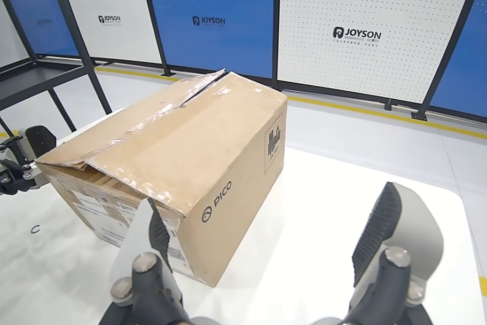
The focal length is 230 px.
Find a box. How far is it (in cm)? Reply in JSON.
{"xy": [202, 145], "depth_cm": 28.7}
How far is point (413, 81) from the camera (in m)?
2.08
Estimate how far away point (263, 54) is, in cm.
236.7
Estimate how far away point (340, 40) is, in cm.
205.0
